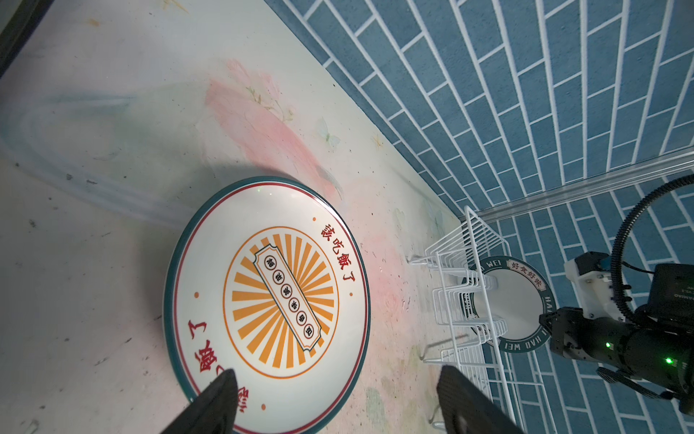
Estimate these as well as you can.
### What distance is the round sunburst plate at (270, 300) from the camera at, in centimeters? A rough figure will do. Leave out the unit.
21

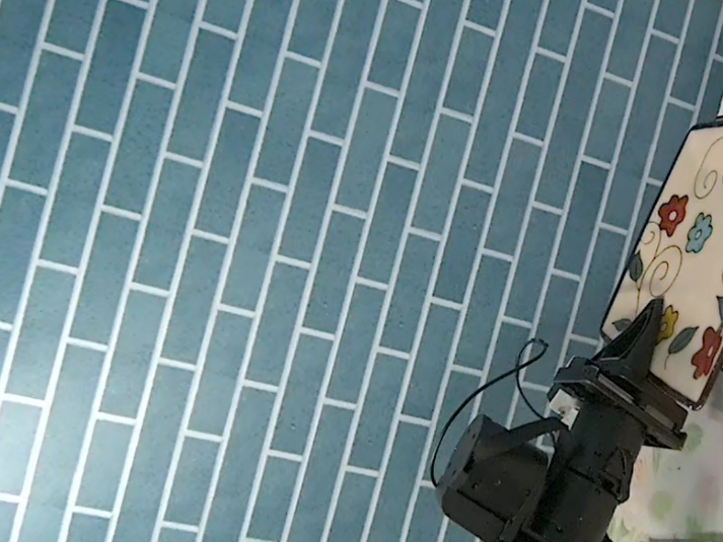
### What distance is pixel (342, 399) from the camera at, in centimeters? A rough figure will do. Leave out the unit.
79

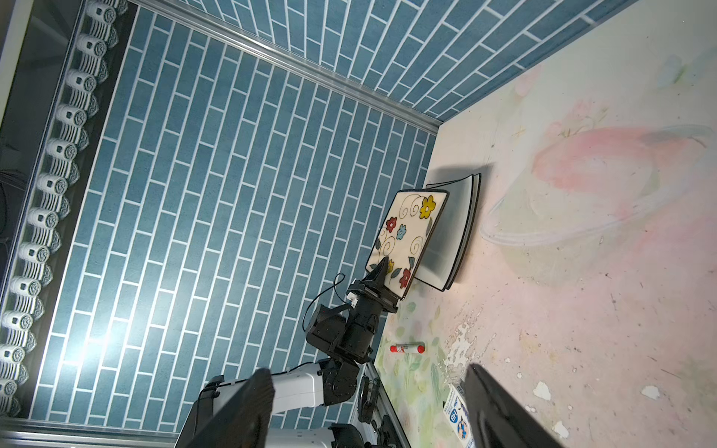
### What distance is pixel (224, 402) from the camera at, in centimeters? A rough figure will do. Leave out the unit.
39

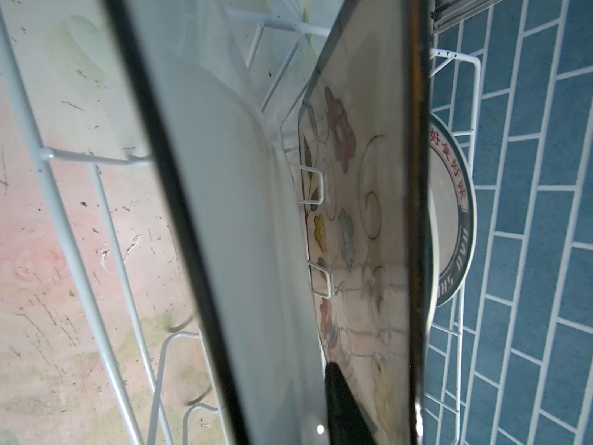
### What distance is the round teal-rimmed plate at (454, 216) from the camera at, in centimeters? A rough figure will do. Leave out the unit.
19

